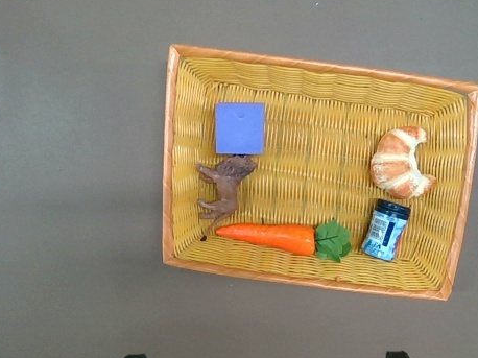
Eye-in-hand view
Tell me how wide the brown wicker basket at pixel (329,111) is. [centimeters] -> 39.7cm
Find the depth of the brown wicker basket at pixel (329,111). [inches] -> It's about 22.2in away.
